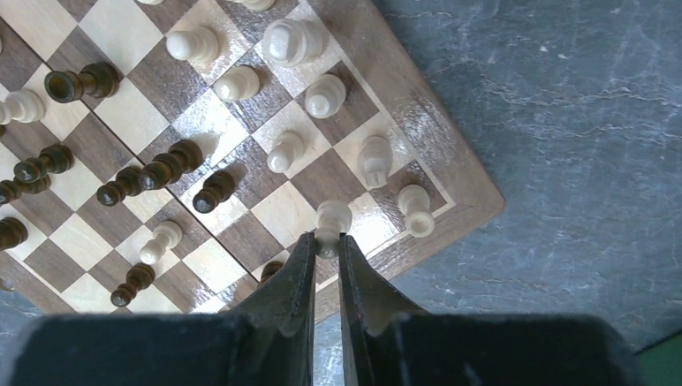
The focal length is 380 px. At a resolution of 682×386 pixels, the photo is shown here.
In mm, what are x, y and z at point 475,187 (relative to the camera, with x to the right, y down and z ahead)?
(70, -3, 200)

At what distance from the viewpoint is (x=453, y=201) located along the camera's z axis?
20.4 centimetres

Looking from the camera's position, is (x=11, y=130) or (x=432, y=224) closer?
(x=432, y=224)

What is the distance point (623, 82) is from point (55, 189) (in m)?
0.318

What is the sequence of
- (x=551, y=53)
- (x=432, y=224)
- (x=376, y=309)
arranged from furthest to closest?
(x=551, y=53) > (x=432, y=224) > (x=376, y=309)

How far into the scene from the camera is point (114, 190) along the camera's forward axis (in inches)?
7.35

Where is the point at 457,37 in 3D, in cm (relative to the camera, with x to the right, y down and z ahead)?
(5.9, -8.0, 19.7)

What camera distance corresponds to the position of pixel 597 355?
0.032 m

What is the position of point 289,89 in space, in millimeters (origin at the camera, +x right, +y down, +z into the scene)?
(-25, -51, 186)

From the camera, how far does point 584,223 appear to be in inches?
9.07

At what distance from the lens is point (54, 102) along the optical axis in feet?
0.642

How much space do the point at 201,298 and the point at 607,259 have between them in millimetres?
256

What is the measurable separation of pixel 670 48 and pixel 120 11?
269mm

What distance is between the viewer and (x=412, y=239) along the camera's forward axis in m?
0.214

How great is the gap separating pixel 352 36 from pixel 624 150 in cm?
16.4

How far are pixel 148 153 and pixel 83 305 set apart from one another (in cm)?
12.7

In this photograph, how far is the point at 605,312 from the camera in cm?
25.3

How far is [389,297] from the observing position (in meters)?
0.086

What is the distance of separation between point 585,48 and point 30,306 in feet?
1.338

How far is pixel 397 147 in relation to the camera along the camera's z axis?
195mm

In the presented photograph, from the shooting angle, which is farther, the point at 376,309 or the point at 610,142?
the point at 610,142

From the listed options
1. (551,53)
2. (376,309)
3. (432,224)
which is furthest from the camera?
(551,53)

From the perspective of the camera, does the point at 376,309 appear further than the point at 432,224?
No
